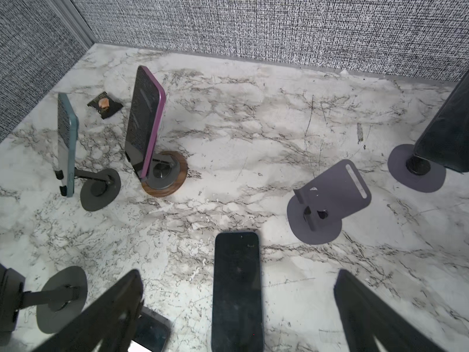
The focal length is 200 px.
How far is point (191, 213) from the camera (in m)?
0.357
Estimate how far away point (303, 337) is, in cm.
26.0
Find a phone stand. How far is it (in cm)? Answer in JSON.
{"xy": [331, 197], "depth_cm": 25.4}
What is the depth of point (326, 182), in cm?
26.0
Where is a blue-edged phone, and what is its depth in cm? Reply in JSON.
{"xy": [67, 116], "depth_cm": 26.2}
